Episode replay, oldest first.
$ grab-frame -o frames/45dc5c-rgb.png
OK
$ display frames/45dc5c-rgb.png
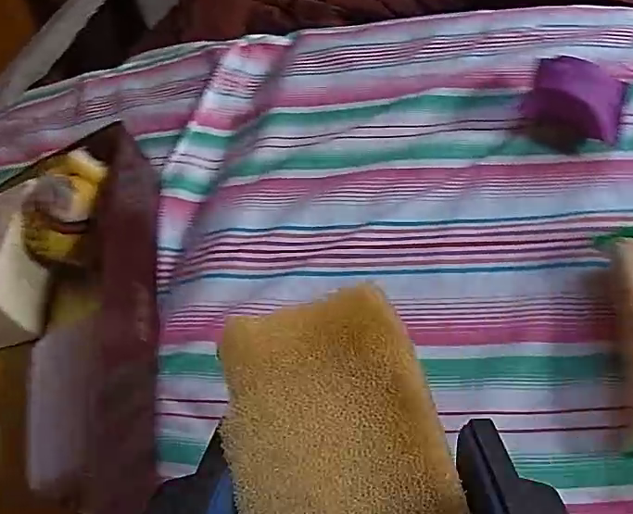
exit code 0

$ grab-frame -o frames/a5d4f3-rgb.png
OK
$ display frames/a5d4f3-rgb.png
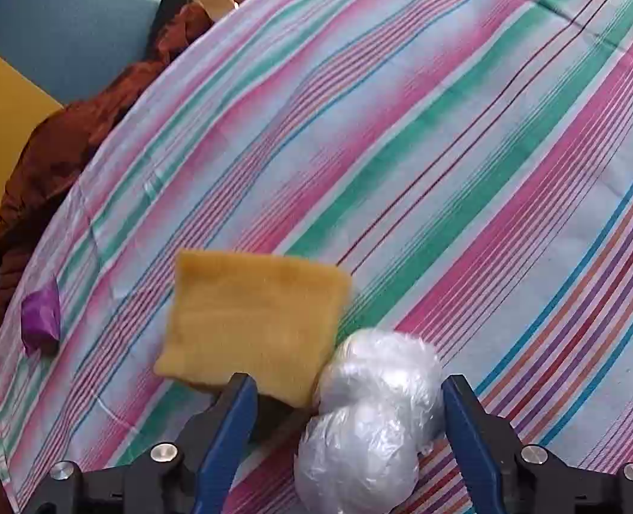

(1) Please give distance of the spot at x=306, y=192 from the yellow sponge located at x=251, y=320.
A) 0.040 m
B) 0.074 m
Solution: B
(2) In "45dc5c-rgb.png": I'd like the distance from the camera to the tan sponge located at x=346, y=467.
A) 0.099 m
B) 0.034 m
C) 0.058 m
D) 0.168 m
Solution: A
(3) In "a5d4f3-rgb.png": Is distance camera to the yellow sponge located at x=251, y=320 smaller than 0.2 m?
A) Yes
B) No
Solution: A
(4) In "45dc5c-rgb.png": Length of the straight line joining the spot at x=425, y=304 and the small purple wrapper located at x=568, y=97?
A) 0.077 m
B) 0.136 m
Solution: B
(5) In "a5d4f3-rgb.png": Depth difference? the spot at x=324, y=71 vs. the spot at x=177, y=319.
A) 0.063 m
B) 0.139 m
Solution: A
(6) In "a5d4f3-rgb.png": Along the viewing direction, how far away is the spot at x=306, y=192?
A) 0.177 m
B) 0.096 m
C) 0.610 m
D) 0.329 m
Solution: A
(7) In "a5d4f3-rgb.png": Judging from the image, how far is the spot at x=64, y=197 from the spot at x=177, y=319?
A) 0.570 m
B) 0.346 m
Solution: B
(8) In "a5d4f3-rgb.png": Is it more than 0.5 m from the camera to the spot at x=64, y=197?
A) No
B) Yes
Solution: A
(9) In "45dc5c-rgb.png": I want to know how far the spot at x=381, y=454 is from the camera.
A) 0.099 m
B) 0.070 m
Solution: A
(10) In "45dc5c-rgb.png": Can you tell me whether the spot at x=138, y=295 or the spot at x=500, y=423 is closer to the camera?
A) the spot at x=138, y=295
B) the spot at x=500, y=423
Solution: B
